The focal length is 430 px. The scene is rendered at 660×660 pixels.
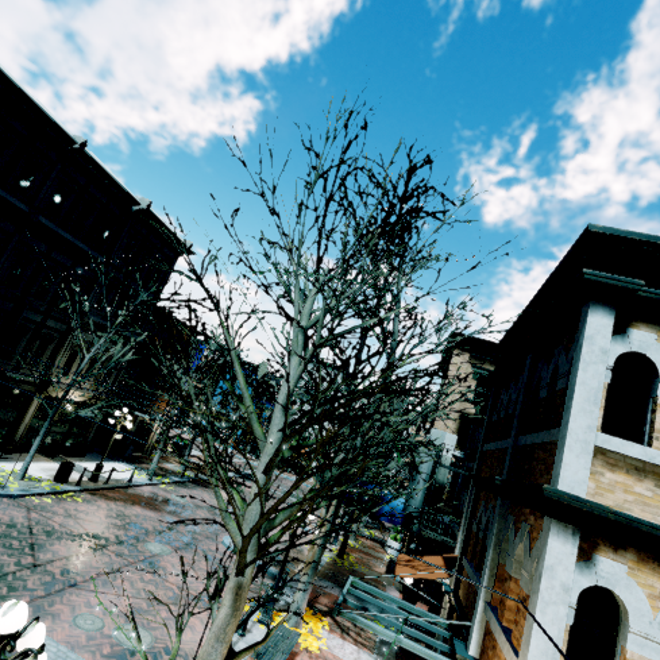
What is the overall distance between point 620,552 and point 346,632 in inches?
520

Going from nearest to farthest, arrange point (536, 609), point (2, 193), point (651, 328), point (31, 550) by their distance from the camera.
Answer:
point (536, 609) → point (651, 328) → point (31, 550) → point (2, 193)

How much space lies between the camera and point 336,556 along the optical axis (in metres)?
24.3

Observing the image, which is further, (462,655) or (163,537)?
(163,537)

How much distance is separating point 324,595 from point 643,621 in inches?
610

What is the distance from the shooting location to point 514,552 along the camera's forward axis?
6934 millimetres

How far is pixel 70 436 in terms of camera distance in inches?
963

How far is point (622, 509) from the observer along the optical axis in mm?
5306

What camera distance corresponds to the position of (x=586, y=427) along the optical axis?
5457 millimetres

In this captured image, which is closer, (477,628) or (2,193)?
(477,628)

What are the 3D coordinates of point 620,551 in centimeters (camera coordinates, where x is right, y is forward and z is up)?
(330, 520, -250)

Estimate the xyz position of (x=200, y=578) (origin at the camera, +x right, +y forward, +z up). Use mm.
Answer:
(-4571, 15673, -8626)

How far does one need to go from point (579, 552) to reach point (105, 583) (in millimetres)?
13044

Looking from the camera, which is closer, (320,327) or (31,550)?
(320,327)

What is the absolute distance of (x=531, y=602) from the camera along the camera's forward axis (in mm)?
5269

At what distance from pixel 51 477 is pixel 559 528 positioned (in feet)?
70.8

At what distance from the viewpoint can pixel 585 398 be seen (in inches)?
218

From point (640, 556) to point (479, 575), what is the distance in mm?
5292

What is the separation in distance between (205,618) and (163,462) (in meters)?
21.0

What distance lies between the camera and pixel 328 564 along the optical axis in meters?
22.4

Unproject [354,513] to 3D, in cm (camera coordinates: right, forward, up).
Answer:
(129, 2467, -1002)

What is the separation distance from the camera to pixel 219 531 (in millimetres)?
21659

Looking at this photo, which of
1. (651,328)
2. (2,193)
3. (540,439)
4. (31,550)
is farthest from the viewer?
(2,193)
